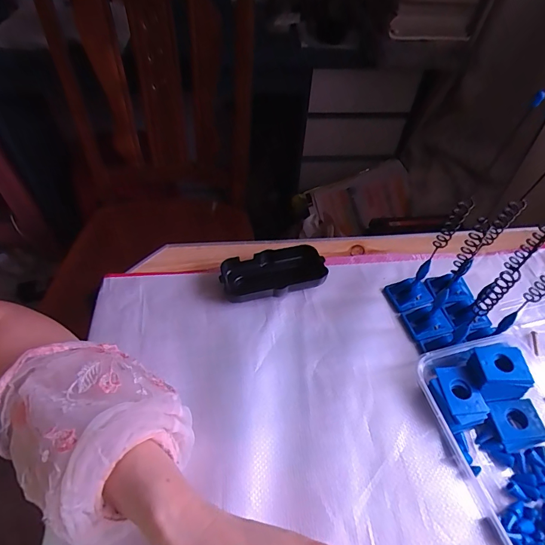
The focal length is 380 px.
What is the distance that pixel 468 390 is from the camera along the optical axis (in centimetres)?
32.7

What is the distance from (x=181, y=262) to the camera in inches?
16.91

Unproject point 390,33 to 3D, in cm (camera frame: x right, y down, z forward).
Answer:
(28.3, -57.4, 91.1)

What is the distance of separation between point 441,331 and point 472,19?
36.13 inches

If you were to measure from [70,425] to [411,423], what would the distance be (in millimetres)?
267

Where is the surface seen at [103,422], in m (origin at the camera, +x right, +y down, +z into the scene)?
(-0.105, 0.093, 0.236)

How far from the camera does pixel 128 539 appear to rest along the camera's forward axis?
0.263m

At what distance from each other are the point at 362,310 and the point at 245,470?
195 mm

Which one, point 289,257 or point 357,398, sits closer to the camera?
point 357,398

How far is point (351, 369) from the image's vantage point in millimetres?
358

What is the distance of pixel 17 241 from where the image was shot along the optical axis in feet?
4.288

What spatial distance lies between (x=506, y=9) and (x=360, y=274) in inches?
36.70

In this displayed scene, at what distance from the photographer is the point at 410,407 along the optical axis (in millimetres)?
341

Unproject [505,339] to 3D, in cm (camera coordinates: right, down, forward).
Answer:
(21.5, 6.1, 35.0)

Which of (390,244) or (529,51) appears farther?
(529,51)

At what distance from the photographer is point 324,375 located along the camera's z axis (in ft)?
1.159

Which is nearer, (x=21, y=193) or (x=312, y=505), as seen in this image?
(x=312, y=505)

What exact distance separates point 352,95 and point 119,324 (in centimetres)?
91.7

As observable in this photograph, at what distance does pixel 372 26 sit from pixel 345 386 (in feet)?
3.072

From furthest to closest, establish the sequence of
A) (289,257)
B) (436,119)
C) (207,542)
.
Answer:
(436,119) > (289,257) > (207,542)

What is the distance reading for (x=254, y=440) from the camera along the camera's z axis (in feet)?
1.031

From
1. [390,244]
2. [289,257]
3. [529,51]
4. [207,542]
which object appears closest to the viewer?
[207,542]

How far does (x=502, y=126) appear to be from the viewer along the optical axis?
105.3 centimetres
